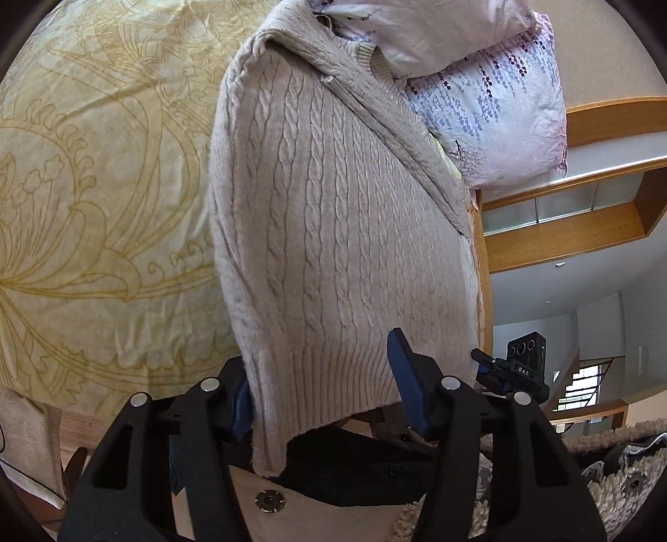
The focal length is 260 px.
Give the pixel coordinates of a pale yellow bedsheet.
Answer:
[104, 187]

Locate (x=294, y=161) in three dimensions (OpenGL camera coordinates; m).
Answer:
(-0.023, 0.069, -0.147)

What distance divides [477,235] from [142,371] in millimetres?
733

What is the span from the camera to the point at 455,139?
17.37 inches

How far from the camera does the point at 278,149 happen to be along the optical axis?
138 millimetres

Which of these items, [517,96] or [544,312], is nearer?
[517,96]

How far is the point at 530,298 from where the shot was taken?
2.252 meters

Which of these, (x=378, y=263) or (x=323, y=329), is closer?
(x=323, y=329)

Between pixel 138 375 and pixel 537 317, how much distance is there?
15.638 feet

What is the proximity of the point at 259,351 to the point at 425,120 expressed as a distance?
0.515 m

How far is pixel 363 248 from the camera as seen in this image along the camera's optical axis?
18.6 cm

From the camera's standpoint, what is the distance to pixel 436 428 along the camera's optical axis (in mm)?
60

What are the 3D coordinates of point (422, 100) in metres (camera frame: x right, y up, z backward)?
(0.171, 0.323, -0.380)

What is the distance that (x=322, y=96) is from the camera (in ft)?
0.605

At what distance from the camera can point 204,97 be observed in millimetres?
108

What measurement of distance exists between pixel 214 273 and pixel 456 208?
1.360 feet

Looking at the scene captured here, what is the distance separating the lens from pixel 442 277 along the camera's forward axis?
303mm

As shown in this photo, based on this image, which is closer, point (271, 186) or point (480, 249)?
point (271, 186)
